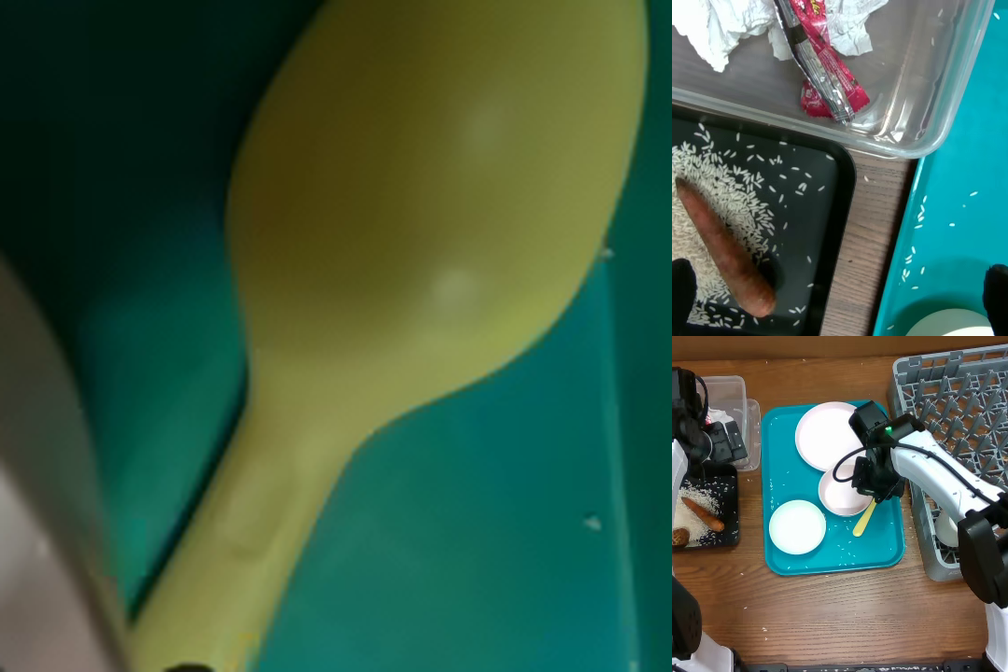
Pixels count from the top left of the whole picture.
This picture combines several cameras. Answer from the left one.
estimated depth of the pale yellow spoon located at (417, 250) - 4.4 inches
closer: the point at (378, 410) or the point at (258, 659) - The point at (378, 410)
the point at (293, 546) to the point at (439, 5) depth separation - 1.1 inches
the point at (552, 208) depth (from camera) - 4.3 inches
